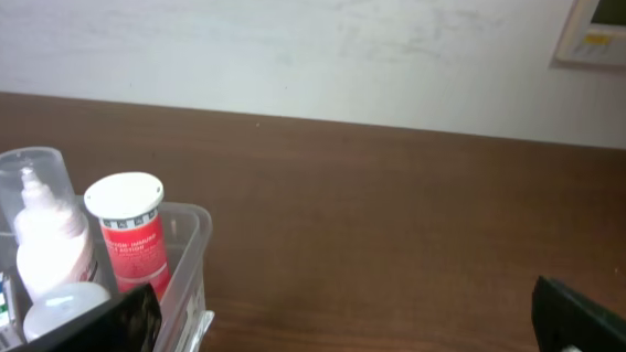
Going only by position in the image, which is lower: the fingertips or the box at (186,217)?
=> The fingertips.
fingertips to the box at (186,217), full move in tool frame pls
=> Left by 94 mm, down by 51 mm and forward by 124 mm.
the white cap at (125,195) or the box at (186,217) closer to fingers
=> The white cap.
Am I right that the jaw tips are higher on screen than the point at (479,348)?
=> Yes.
